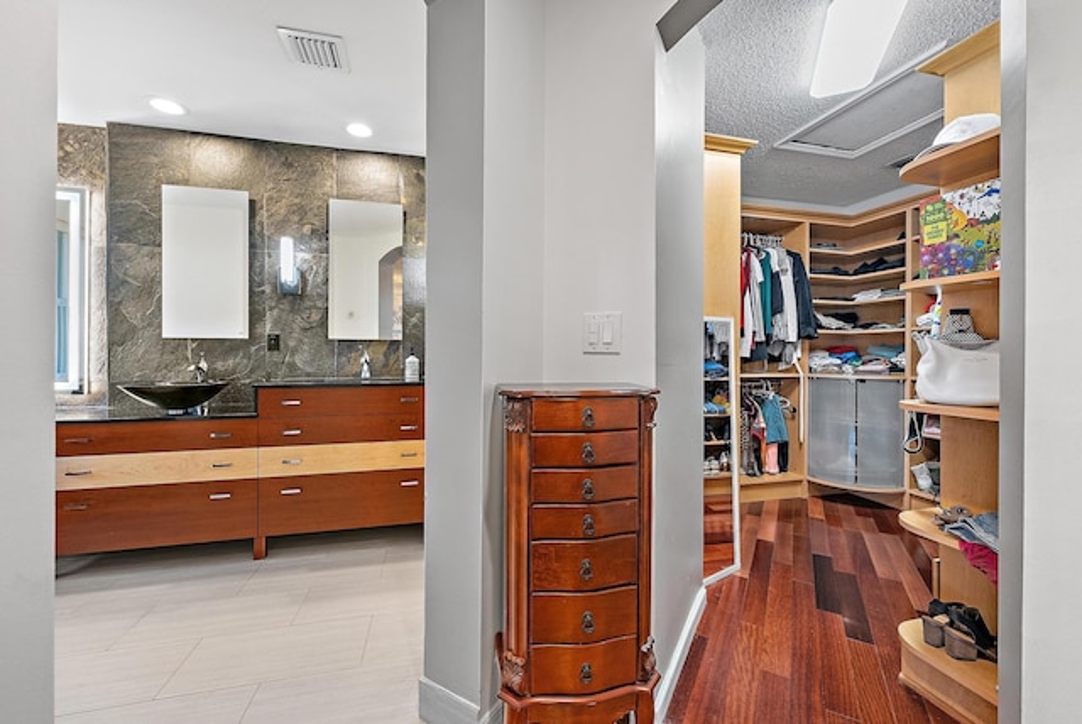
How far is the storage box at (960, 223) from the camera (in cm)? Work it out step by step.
Edge pixels: (960, 188), (960, 274)
True size ≈ 28.1 cm
Size in the image = 274 - 188 = 86 px
Focal length ≈ 520 px
Depth = focal length * true size / size in the image = 520 * 28.1 / 86 = 169.9 cm
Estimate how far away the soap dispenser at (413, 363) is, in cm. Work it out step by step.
Edge pixels: (412, 347), (411, 382)
True size ≈ 24.4 cm
Size in the image = sqrt((412 - 411)^2 + (382 - 347)^2) = 35 px
Depth = focal length * true size / size in the image = 520 * 24.4 / 35 = 362.5 cm
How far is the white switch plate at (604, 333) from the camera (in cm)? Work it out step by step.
Edge pixels: (602, 312), (602, 354)
True size ≈ 13.6 cm
Size in the image = 354 - 312 = 42 px
Depth = focal length * true size / size in the image = 520 * 13.6 / 42 = 168.4 cm
